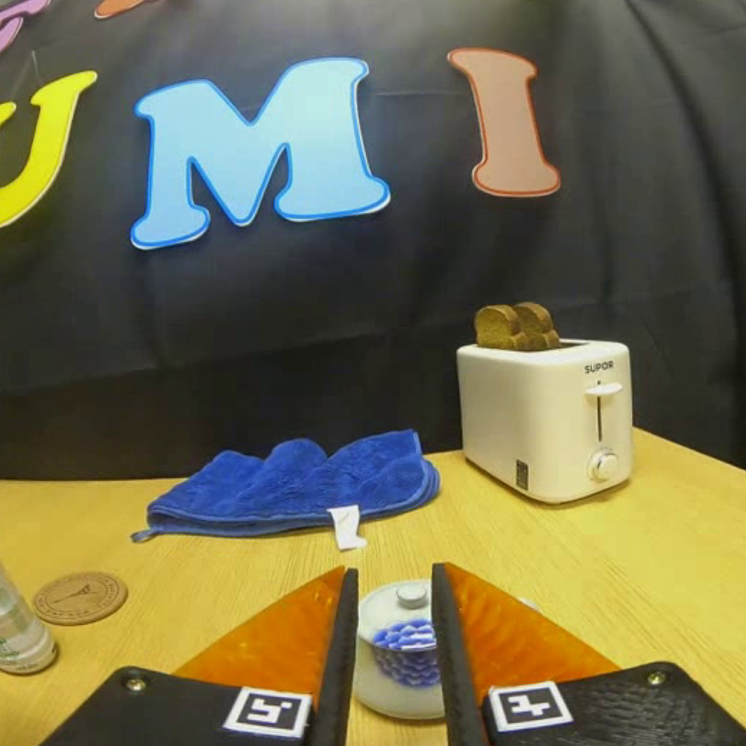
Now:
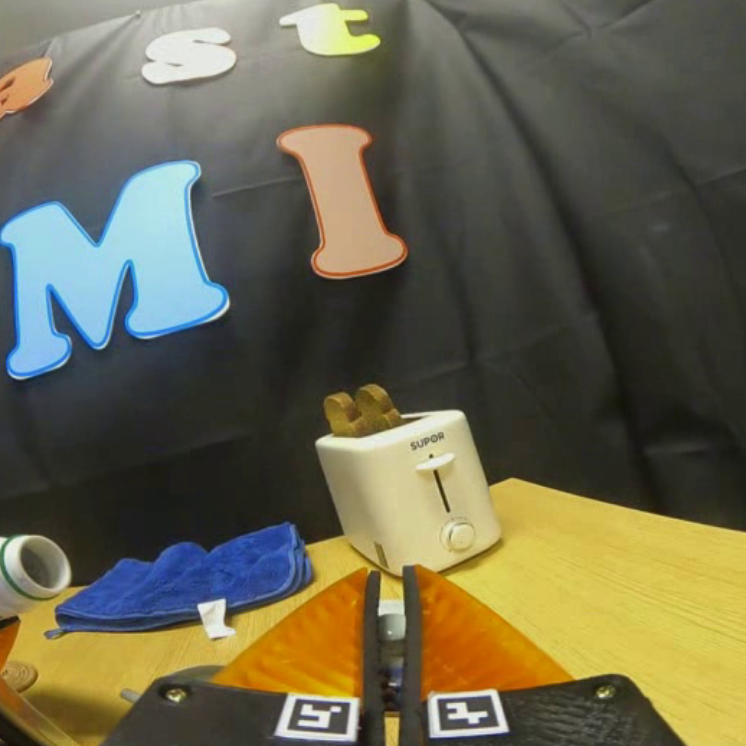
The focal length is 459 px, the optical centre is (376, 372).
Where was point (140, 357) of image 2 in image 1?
[284, 241]
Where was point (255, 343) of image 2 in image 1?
[405, 244]
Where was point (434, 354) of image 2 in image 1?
[571, 287]
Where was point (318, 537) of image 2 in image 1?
[432, 450]
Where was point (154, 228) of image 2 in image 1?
[316, 115]
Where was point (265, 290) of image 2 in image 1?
[422, 194]
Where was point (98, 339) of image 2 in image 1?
[242, 215]
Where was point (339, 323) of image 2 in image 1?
[487, 240]
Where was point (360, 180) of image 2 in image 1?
[525, 108]
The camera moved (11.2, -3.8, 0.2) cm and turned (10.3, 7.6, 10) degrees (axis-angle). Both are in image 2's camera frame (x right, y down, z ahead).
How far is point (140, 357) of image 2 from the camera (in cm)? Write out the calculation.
Match in image 1: (284, 241)
Lens distortion: too large to triangulate
Estimated depth ≈ 60.6 cm
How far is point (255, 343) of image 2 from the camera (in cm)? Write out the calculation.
Match in image 1: (405, 244)
Lens distortion: too large to triangulate
Estimated depth ≈ 66.1 cm
